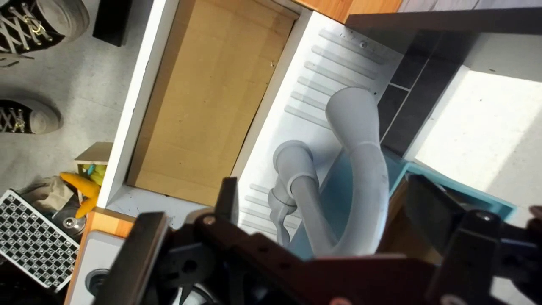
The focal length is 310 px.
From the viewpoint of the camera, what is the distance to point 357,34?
33.5 centimetres

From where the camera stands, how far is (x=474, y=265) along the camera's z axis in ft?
0.27

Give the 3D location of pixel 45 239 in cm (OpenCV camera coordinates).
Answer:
(-65.3, 25.1, 90.1)

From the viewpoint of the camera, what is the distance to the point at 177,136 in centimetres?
46.2

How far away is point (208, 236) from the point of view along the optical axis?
0.344ft

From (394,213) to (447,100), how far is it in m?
0.11

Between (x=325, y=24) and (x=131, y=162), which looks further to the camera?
(x=131, y=162)

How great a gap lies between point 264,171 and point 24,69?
84.9cm

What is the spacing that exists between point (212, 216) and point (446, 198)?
3.78 inches

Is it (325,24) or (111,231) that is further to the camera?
(111,231)

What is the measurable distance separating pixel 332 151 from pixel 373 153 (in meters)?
0.20

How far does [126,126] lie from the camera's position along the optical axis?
375mm

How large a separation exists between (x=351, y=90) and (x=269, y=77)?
0.25 metres

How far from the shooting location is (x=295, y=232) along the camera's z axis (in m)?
0.39

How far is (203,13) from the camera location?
1.320 ft

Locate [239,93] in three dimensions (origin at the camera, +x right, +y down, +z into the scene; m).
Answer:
(-0.047, -0.086, 0.452)

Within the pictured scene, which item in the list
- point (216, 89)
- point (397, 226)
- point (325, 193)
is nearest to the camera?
point (397, 226)

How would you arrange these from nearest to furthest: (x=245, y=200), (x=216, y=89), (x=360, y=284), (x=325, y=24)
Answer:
(x=360, y=284), (x=325, y=24), (x=245, y=200), (x=216, y=89)

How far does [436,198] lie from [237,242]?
9.0 centimetres

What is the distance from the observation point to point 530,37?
13.2 centimetres

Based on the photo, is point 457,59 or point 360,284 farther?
point 457,59

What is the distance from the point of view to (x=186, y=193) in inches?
19.73

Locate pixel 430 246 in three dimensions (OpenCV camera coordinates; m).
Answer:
(0.138, 0.081, 0.269)
